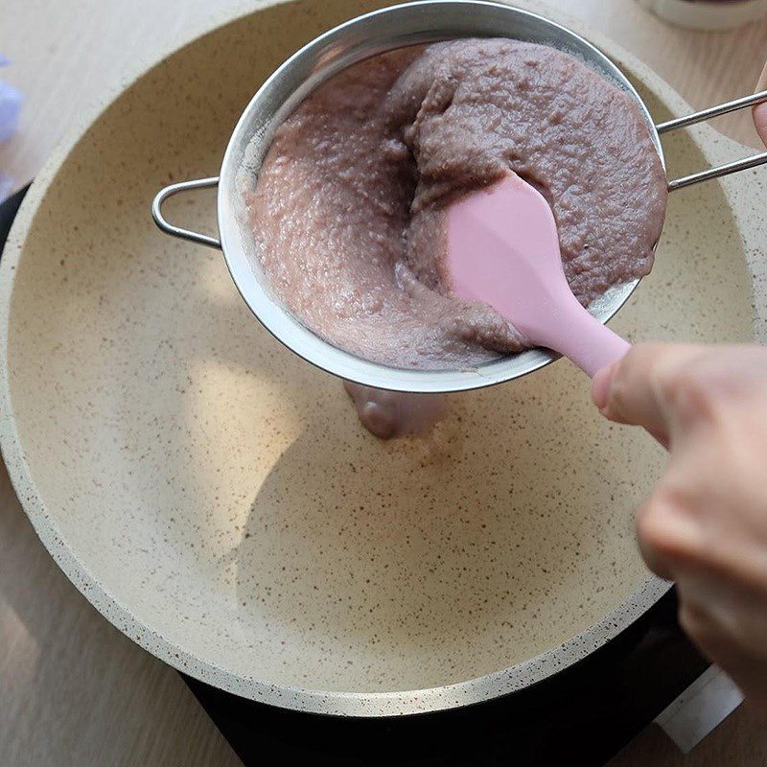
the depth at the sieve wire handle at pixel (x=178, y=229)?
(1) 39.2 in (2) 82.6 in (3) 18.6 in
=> (3) 18.6 in
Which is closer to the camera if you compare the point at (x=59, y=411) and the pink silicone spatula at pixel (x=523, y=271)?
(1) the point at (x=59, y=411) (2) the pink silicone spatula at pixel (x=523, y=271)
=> (2) the pink silicone spatula at pixel (x=523, y=271)
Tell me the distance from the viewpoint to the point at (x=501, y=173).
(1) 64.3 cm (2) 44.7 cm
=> (2) 44.7 cm
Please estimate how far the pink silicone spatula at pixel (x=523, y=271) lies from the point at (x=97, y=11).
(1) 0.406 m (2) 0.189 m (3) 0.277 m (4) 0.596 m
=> (3) 0.277 m
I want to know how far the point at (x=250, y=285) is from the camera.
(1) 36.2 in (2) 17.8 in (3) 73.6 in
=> (2) 17.8 in
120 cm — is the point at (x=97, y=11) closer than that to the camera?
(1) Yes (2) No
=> (1) Yes
